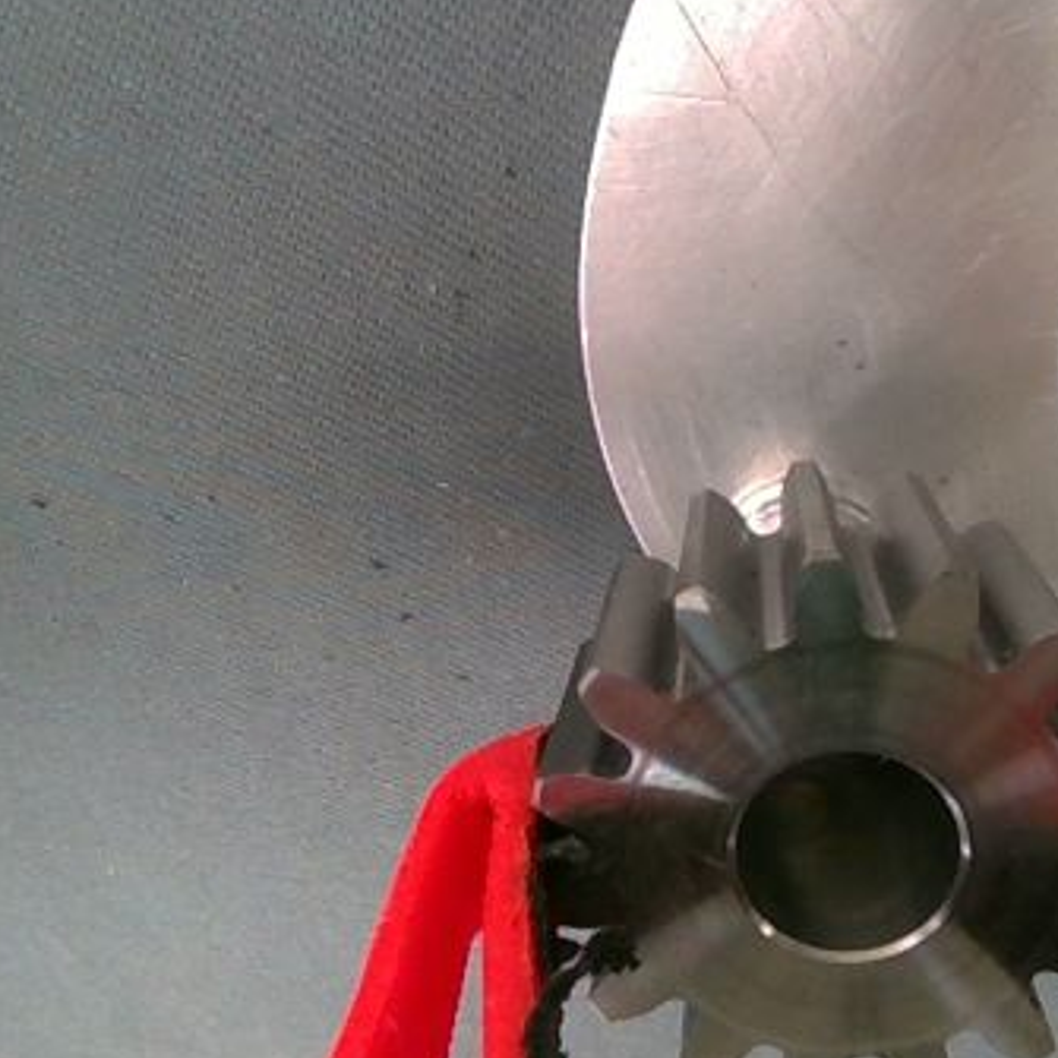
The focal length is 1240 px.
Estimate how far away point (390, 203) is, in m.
0.112
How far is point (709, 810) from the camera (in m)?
0.078
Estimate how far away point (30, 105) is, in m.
0.107
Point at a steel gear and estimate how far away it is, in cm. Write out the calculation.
Pixel: (854, 819)
Edge pixels: (683, 1054), (1003, 536)
Size in the image = sqrt((1003 - 683)^2 + (1054 - 536)^2) = 609 px
Actual size ≈ 4.2 cm
Distance from the camera = focal length * actual size / size in the image = 1240 * 4.2 / 609 = 8.6 cm
